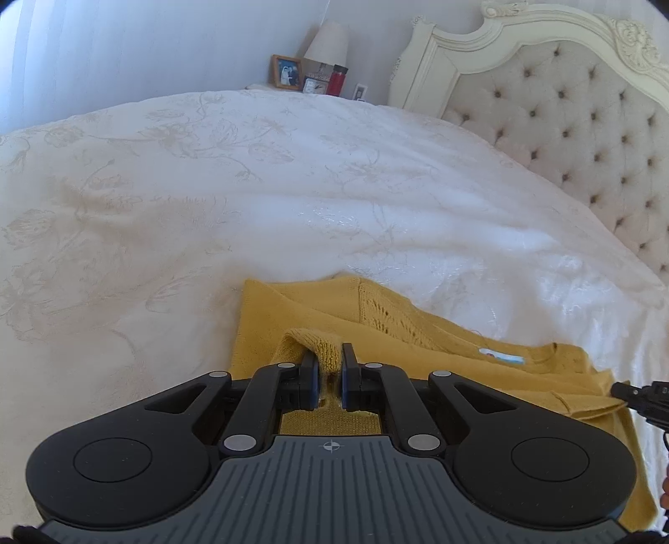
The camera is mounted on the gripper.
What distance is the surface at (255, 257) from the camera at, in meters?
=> Roughly 0.227 m.
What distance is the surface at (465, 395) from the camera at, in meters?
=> Roughly 0.084 m.
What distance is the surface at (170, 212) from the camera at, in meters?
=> Roughly 0.229 m.
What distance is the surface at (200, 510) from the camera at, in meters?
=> Roughly 0.039 m.
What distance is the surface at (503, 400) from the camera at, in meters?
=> Roughly 0.074 m.
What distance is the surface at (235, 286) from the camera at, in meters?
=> Roughly 0.203 m.
